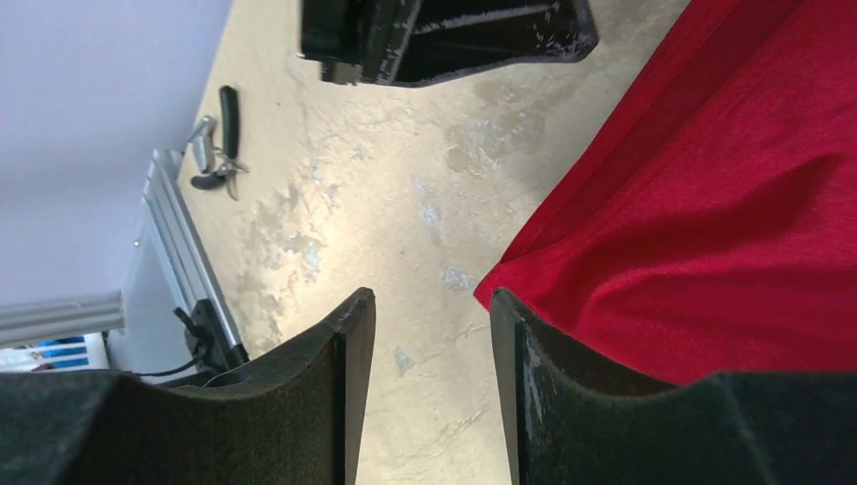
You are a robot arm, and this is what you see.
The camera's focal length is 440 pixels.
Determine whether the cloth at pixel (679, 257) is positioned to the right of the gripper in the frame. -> yes
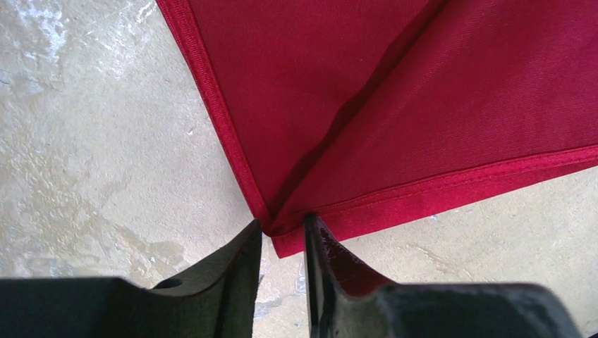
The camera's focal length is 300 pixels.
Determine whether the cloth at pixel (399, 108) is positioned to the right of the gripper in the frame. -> yes
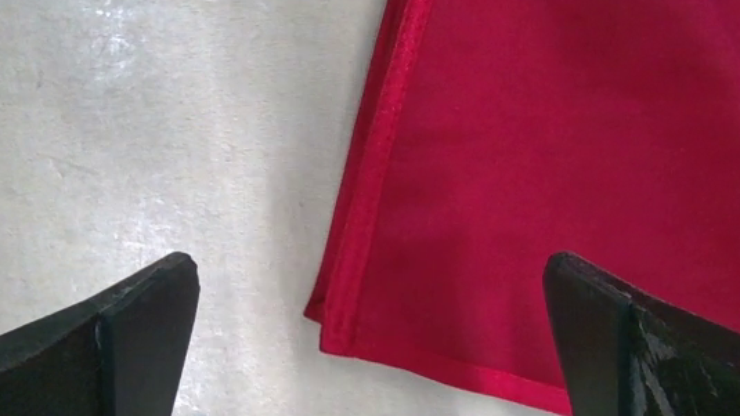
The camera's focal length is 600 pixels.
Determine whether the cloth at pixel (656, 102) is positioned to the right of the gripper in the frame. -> yes
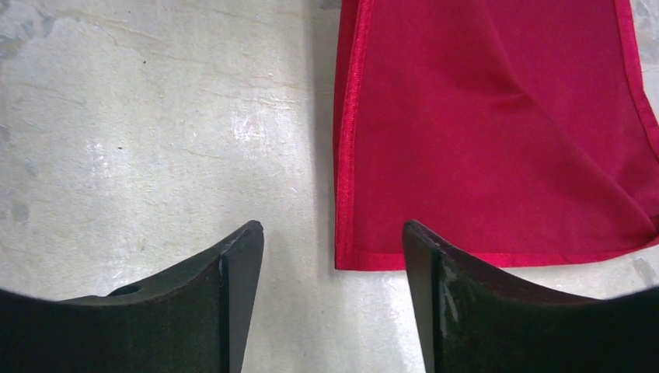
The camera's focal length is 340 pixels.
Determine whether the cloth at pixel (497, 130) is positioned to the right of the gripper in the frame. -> yes
